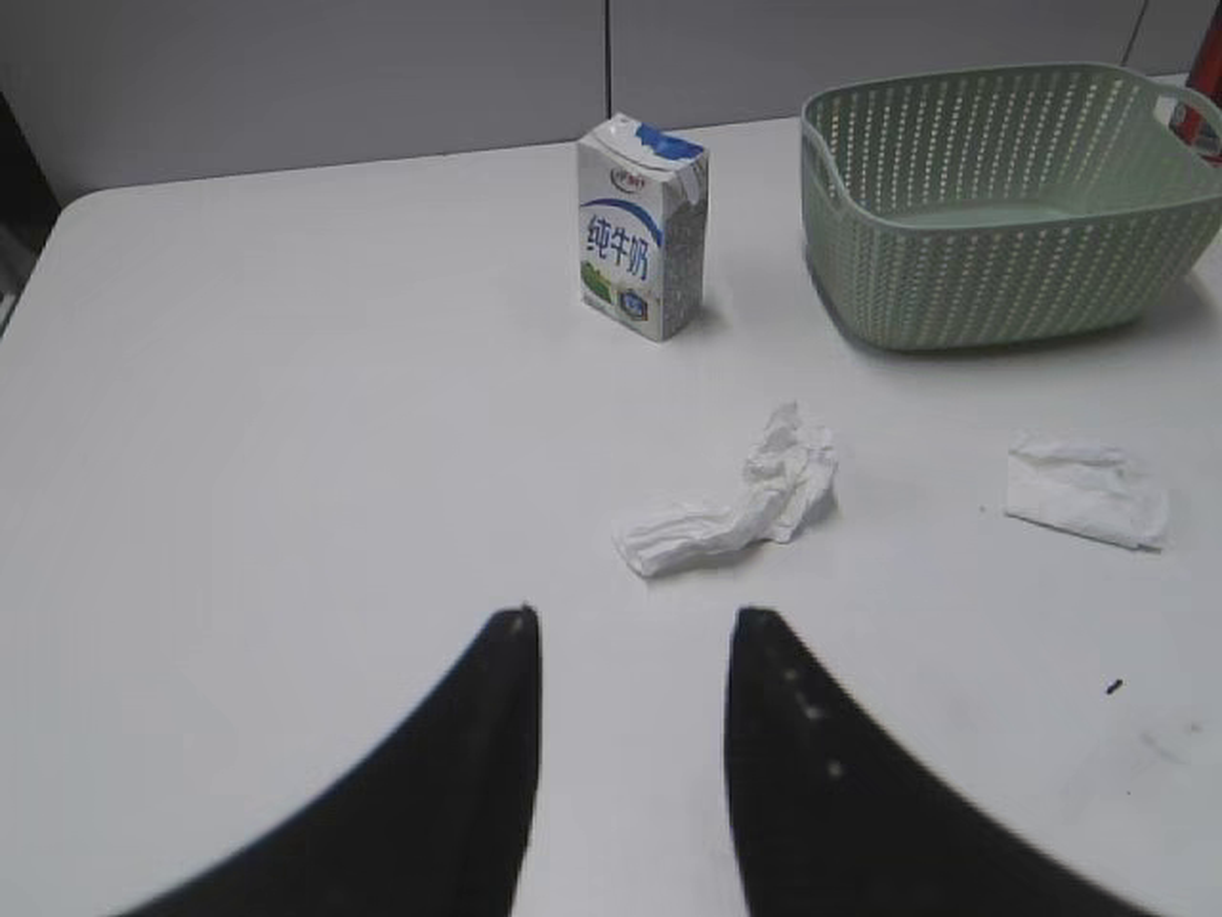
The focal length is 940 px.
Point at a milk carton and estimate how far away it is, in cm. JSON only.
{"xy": [642, 180], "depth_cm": 46.2}
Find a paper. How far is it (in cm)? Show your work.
Position in the image: (791, 463)
Opposite edges: (649, 576), (831, 437)
Apparent size = sqrt((831 - 649)^2 + (576 - 437)^2) = 229 px
True size ≈ 11.0 cm
Depth = focal length * true size / apparent size = 940 * 11.0 / 229 = 45.2 cm
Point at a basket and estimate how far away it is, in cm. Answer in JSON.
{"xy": [1003, 205], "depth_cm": 62.8}
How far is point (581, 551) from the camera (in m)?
0.431
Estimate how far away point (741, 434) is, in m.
0.483
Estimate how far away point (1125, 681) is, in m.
0.381
